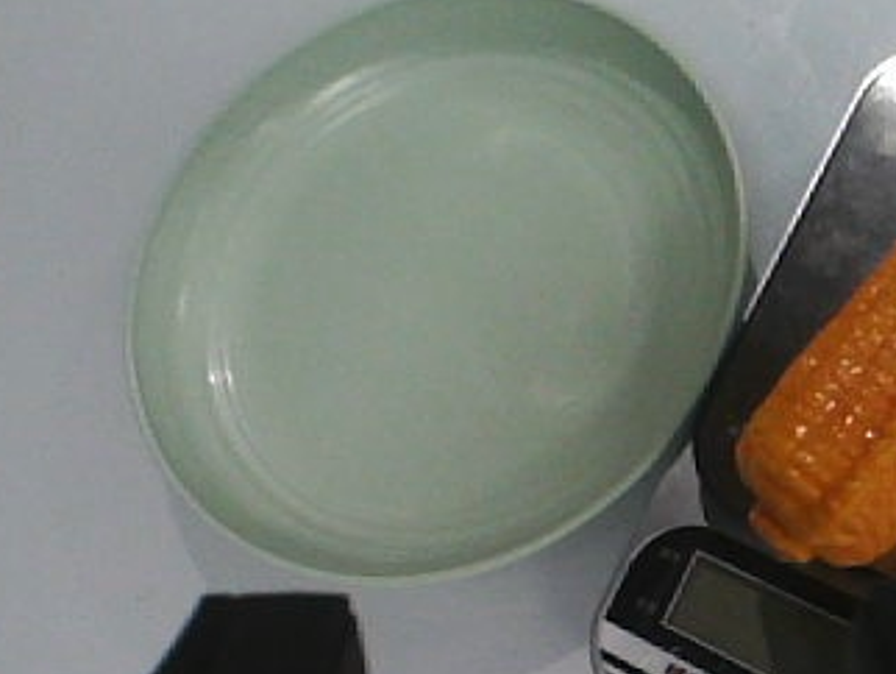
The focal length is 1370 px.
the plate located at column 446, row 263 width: 0.190 meters
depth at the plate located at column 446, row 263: 0.427 meters
